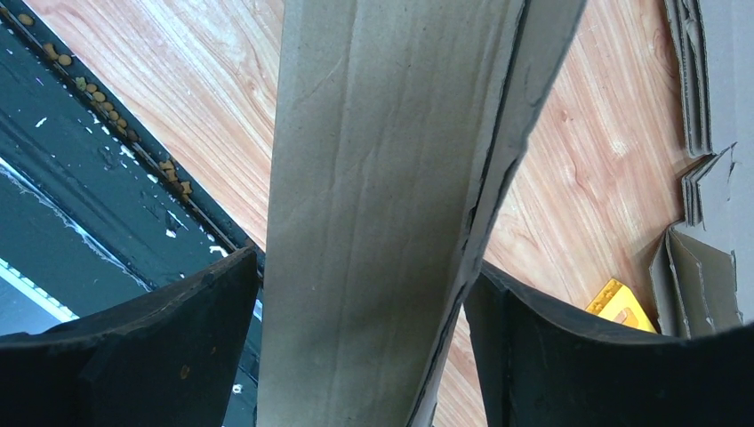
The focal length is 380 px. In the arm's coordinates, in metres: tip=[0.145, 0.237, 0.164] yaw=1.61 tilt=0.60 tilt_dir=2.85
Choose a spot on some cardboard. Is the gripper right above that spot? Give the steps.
Cardboard: at (401, 142)
Going straight down, the gripper lands at: (357, 257)
Gap right in the image ≈ 0.006 m
Gap up in the image ≈ 0.050 m
Image right, in the arm's axes = (cos(yaw), sin(yaw)) = (cos(1.61), sin(1.61)) = (-0.039, 0.999)
Image up, in the arm's axes = (-sin(yaw), cos(yaw)) = (-0.999, -0.039)
Move = gap right × image right + gap up × image up = 0.006 × (-0.039, 0.999) + 0.050 × (-0.999, -0.039) = (-0.050, 0.004) m
New position = tip + move = (0.145, 0.237) + (-0.050, 0.004) = (0.095, 0.241) m
Length of the move = √((-0.050)² + 0.004²) = 0.050 m
Lined up (within 0.02 m)? 0.050 ≥ 0.02, so no
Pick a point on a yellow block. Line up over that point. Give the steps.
Yellow block: at (613, 306)
Going straight down, the gripper lands at: (357, 257)
Gap right in the image ≈ 0.275 m
Gap up in the image ≈ -0.144 m
Image right, in the arm's axes = (cos(yaw), sin(yaw)) = (cos(1.61), sin(1.61)) = (-0.039, 0.999)
Image up, in the arm's axes = (-sin(yaw), cos(yaw)) = (-0.999, -0.039)
Move = gap right × image right + gap up × image up = 0.275 × (-0.039, 0.999) + (-0.144) × (-0.999, -0.039) = (0.133, 0.280) m
New position = tip + move = (0.145, 0.237) + (0.133, 0.280) = (0.278, 0.517) m
Length of the move = √(0.133² + 0.280²) = 0.310 m
Lined up already (within 0.02 m)? 0.310 ≥ 0.02, so no
